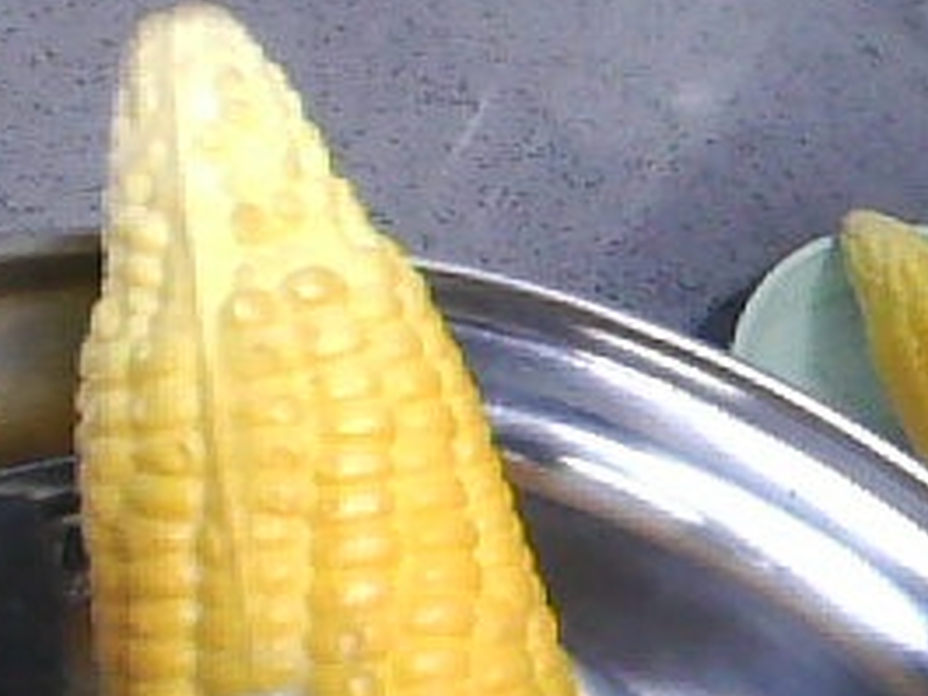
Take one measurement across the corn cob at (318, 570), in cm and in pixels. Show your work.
Actual span ≈ 4.1 cm
Endpoints: (97, 635), (514, 514)
Span in the image = √((514 − 97)² + (635 − 514)²) = 434 px
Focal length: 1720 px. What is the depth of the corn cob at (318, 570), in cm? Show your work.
Distance = focal length × actual span / span in the image = 1720 × 4.1 / 434 = 16.2 cm
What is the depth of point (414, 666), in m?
0.161
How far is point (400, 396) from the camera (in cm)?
16.1
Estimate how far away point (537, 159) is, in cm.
47.4
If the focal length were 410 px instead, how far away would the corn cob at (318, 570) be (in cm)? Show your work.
Distance = focal length × actual span / span in the image = 410 × 4.1 / 434 = 3.9 cm
